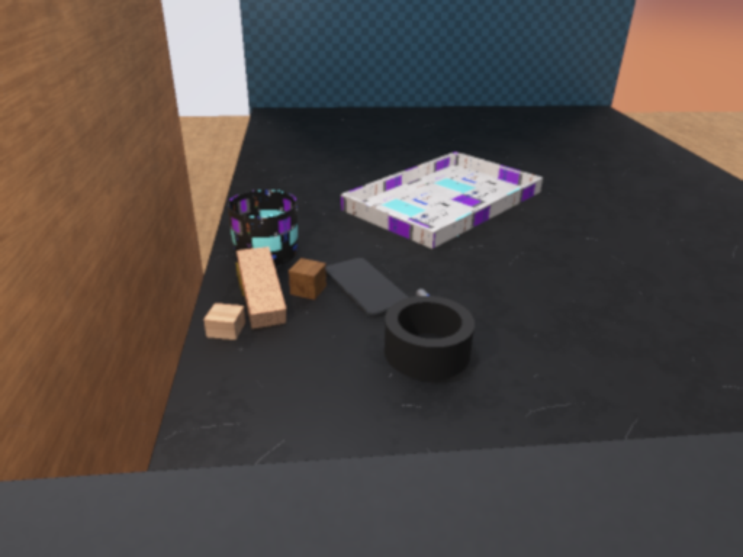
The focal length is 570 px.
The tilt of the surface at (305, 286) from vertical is 0 degrees.
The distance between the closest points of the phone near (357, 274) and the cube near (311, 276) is 13 mm.
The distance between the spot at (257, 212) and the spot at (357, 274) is 209 mm.
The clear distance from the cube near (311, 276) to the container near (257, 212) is 56 mm.
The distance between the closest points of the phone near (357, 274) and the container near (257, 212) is 62 mm.
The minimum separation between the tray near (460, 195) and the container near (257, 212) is 151 mm.
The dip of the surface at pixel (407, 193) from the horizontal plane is 0 degrees.
